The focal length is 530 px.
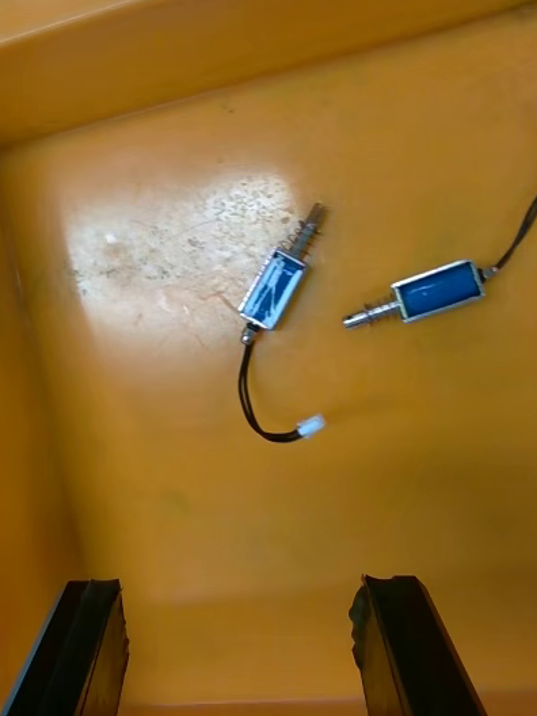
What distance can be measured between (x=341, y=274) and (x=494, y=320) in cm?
6.2

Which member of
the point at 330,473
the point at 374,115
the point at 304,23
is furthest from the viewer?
the point at 330,473

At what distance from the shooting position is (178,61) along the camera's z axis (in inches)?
7.37

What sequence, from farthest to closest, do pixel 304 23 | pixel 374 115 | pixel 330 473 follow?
pixel 330 473 → pixel 374 115 → pixel 304 23

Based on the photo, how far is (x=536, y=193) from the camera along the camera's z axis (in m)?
0.202

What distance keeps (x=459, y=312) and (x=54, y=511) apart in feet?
0.632

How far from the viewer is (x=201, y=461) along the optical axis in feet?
0.771

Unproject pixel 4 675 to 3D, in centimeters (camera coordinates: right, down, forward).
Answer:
(-9.8, 11.9, 19.6)

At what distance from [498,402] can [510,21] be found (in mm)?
143

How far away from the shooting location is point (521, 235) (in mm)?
204

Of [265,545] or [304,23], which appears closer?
[304,23]

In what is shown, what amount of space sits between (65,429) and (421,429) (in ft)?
0.514

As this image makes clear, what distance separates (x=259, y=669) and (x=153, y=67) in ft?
0.840

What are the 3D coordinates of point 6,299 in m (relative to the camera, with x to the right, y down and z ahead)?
(-0.115, -0.026, 0.226)

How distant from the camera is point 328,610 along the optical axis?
0.236 metres

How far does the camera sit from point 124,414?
23.7cm

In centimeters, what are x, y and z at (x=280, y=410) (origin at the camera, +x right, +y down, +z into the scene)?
(0.5, 2.2, 22.7)

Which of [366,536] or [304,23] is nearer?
[304,23]

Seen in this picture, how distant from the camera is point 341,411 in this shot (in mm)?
224

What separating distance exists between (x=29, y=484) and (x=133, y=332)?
7.8cm

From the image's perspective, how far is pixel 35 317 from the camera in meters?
0.237

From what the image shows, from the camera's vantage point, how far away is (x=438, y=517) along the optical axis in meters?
0.224
